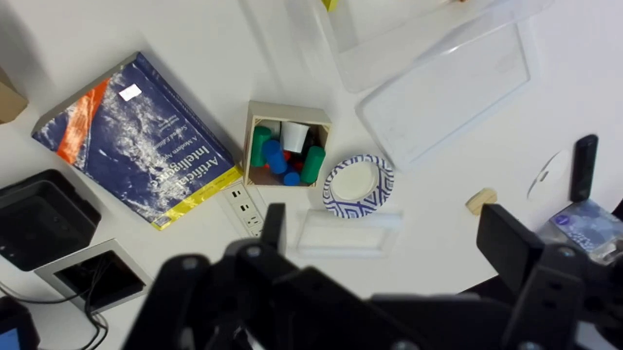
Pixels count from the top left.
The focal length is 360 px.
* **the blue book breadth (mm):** 240
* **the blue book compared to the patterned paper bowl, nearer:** blue book
